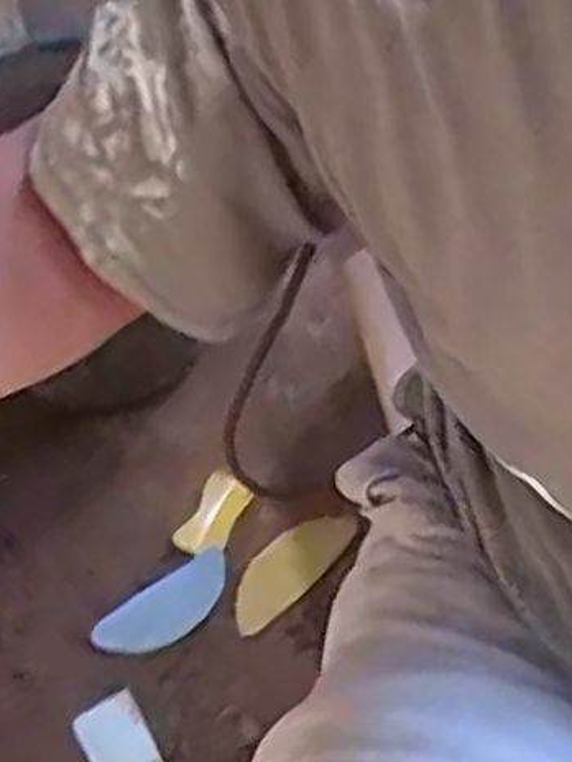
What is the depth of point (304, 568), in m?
0.840
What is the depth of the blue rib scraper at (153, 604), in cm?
81.7
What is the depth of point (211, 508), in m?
0.850
